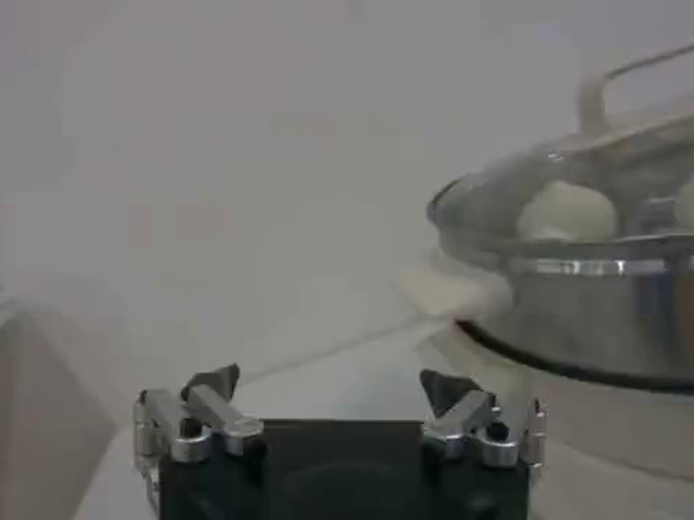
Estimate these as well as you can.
<question>Which is further into the scene, the spot at pixel 549,226 or the spot at pixel 488,92?</question>
<answer>the spot at pixel 488,92</answer>
<question>What distance separates the spot at pixel 13,24 from the camera? Spell it out.</question>
<answer>four hundred eighty-one millimetres</answer>
<question>Guess how far the spot at pixel 191,270 is from the lens. Spell it out.</question>
<answer>five hundred ninety-two millimetres</answer>
<question>Compute the depth of the spot at pixel 98,450 in camera coordinates. Spell it out.</question>
<answer>six hundred forty-eight millimetres</answer>
